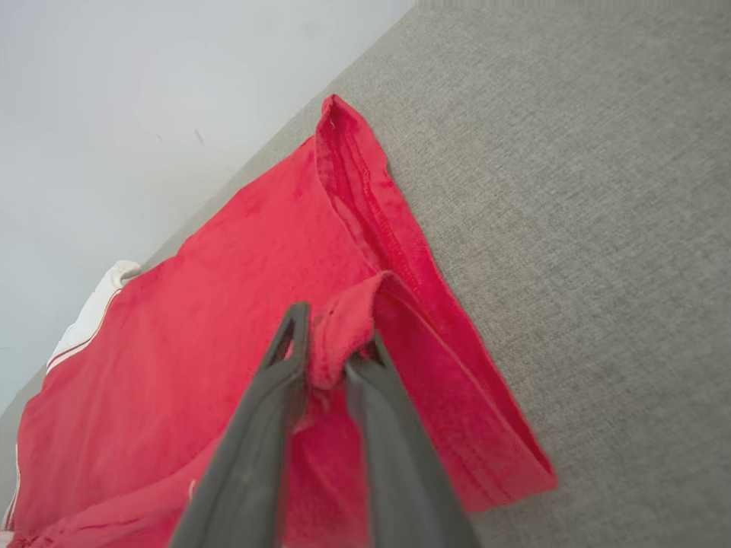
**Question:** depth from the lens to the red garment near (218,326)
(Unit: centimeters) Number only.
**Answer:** 21.2

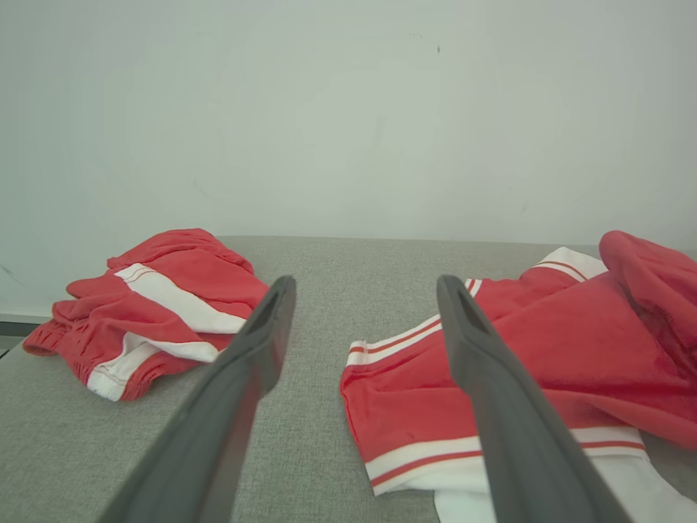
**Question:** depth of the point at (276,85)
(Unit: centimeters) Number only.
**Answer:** 56.1

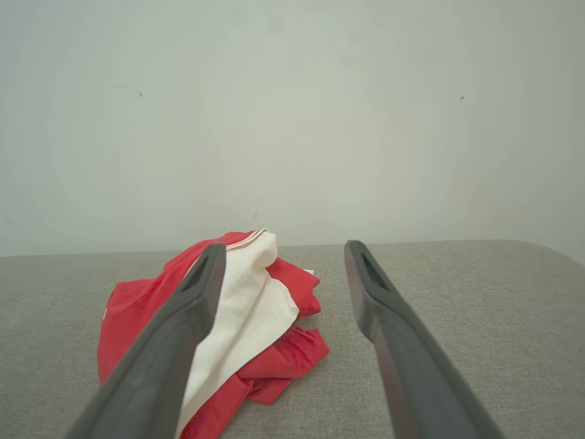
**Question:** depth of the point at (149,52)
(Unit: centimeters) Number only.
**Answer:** 53.4

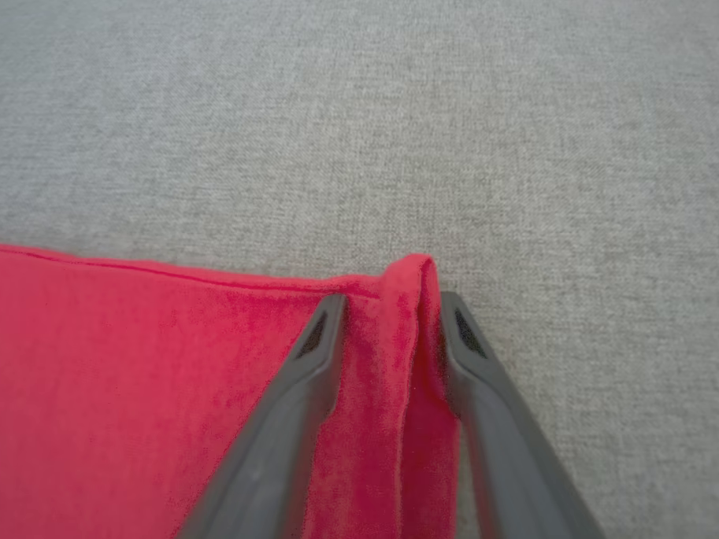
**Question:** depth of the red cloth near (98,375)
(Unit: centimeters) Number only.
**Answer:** 10.5

